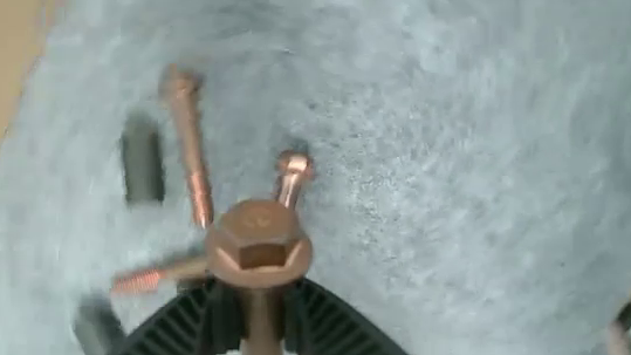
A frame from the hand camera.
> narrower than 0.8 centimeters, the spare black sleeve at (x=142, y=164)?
no
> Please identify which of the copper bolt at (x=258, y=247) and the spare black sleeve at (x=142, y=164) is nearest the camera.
the copper bolt
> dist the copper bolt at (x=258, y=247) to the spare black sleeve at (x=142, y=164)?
15.7 centimeters
